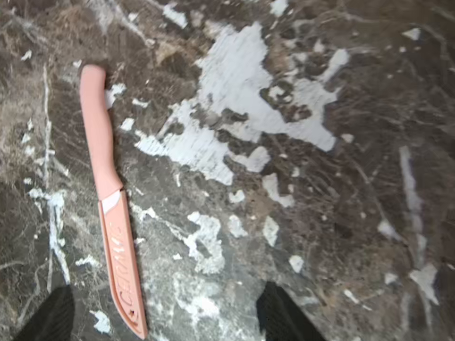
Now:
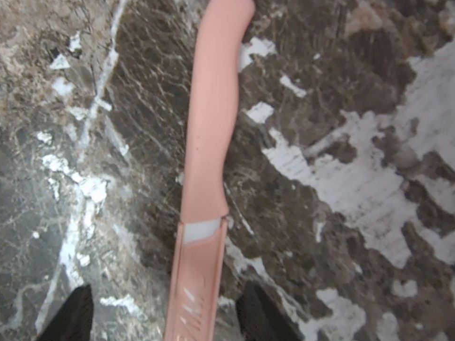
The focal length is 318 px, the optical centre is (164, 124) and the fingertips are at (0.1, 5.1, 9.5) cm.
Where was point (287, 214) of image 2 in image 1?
[158, 176]
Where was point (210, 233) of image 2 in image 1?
[116, 202]
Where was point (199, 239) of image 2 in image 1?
[112, 207]
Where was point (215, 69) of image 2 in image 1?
[90, 112]
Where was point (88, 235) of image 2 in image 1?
[61, 227]
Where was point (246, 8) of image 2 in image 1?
[98, 73]
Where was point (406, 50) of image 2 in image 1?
[192, 58]
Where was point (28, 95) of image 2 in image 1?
[15, 161]
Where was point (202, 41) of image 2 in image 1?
[82, 99]
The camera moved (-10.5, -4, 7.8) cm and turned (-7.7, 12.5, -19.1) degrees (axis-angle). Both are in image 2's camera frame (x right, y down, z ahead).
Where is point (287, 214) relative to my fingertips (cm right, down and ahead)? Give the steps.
In image 1: (158, 176)
Lens distortion: small
Without the rotation = (158, 176) rotated by (7.7, -12.5, 19.1) degrees = (79, 118)
Disparity in x = 79 - 287 = -208 px
Pixels from centre = 79 - 164 = -85 px
Depth = (focal length * move right - pixels from centre * move ahead) / disparity = (318 * (-10.5) - (-85) * 7.8) / (-208) = (-3339 - (-663)) / (-208) = -2676 / (-208) = 12.9 cm
Right of the camera ≈ 5.0 cm
Down from the camera ≈ 3.4 cm
Offset = (right, down, depth) - fingertips = (5.0, 3.4, 12.9) - (0.1, 5.1, 9.5) = (4.9, -1.7, 3.4) cm
Between the fingers? no
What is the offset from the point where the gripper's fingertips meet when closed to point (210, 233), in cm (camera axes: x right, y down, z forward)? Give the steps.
In image 1: (116, 202)
Lens distortion: small
Without the rotation = (116, 202) rotated by (7.7, -12.5, 19.1) degrees = (27, 130)
Disparity in x = 27 - 210 = -183 px
Pixels from centre = 27 - 164 = -137 px
Depth = (focal length * move right - pixels from centre * move ahead) / disparity = (318 * (-10.5) - (-137) * 7.8) / (-183) = (-3339 - (-1068.6)) / (-183) = -2270.4 / (-183) = 12.4 cm
Right of the camera ≈ 1.8 cm
Down from the camera ≈ 4.0 cm
Offset = (right, down, depth) - fingertips = (1.8, 4.0, 12.4) - (0.1, 5.1, 9.5) = (1.7, -1.1, 2.9) cm
Between the fingers? no
